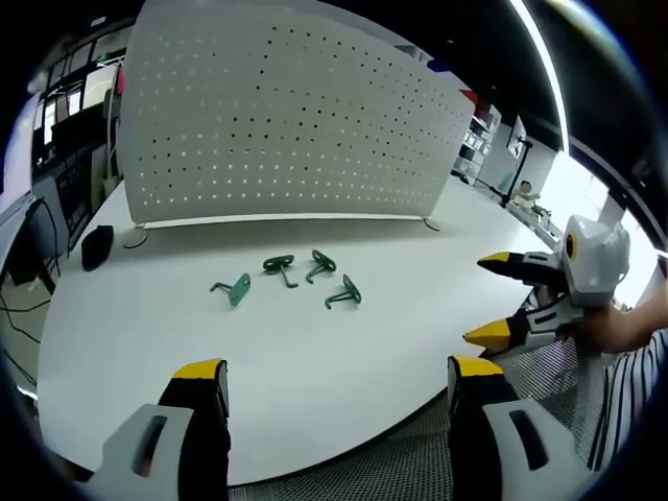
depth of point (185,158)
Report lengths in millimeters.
Somewhere near 253 millimeters.
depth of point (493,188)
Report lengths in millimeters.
Somewhere near 1645 millimeters.
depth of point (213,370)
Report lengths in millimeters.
Somewhere near 82 millimeters.
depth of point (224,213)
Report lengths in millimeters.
Somewhere near 345 millimeters.
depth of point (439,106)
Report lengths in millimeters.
Somewhere near 362 millimeters.
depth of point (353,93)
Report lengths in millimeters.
Somewhere near 293 millimeters.
